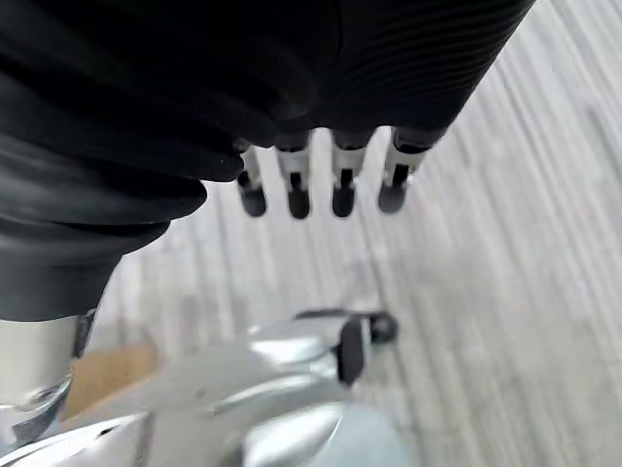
What's the z-distance of the spot at (152, 220) from the camera, in centimeters? Format: JSON
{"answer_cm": 6.3}
Looking at this photo, is the spot at (72, 445) or the spot at (486, 314) farther from where the picture was taken? Format: JSON
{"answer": "spot at (486, 314)"}
how far away is the spot at (472, 366) from the camera in this shot
[centimeters] Format: JSON
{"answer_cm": 53.0}
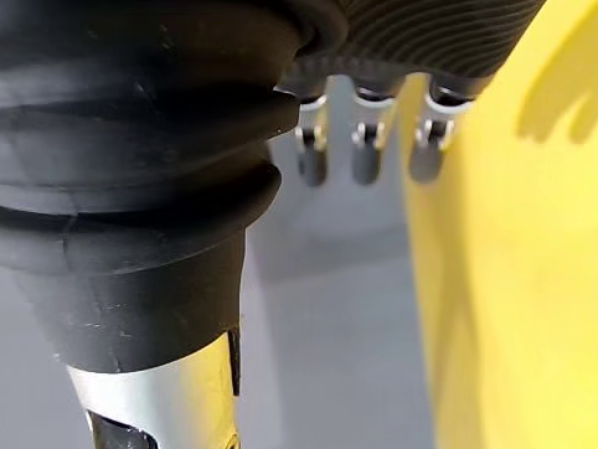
What's the z-distance of the spot at (274, 58) from the camera, in centimeters? Format: JSON
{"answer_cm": 6.0}
Looking at this photo, is the spot at (336, 58) or the spot at (565, 75) farther from where the picture was taken? Format: JSON
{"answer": "spot at (565, 75)"}
how far away is the spot at (345, 36) from the camera in this shot
[centimeters] Format: JSON
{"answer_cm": 7.1}
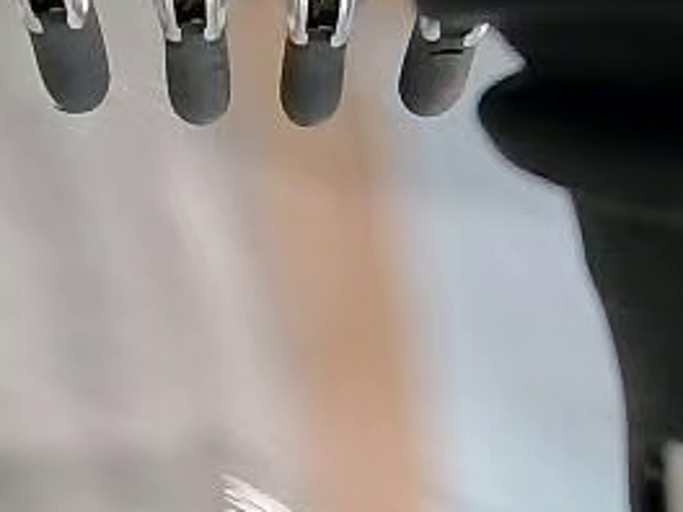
What's the z-distance of the spot at (203, 205) from the camera, in centimeters? Format: JSON
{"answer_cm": 67.1}
Looking at this photo, is the spot at (598, 60) or the spot at (557, 208) farther from where the picture was taken? Format: JSON
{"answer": "spot at (557, 208)"}
how far away is the spot at (55, 337) from the camera in this shot
[centimeters] Format: JSON
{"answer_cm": 59.8}
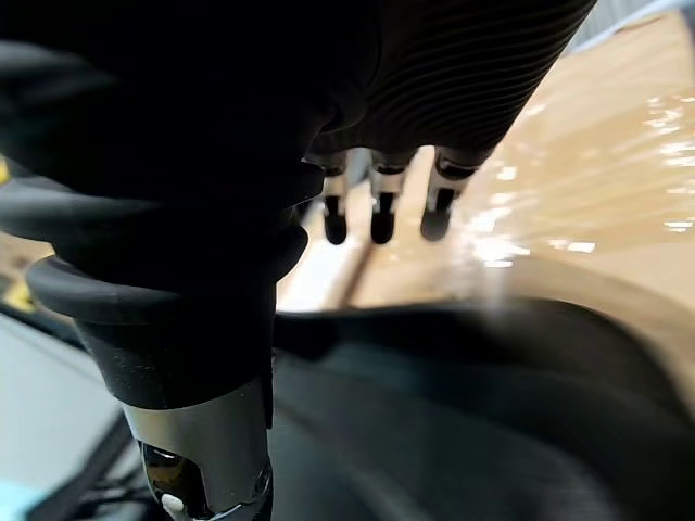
What's the z-distance of the spot at (522, 444) from the camera, in centimeters? Format: JSON
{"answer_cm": 10.4}
Looking at this photo, is the spot at (262, 488) or the spot at (538, 239) farther from where the picture was taken? Format: JSON
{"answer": "spot at (538, 239)"}
how far away is the spot at (202, 414) from the camera in this shot
[centimeters] Format: JSON
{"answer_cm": 6.5}
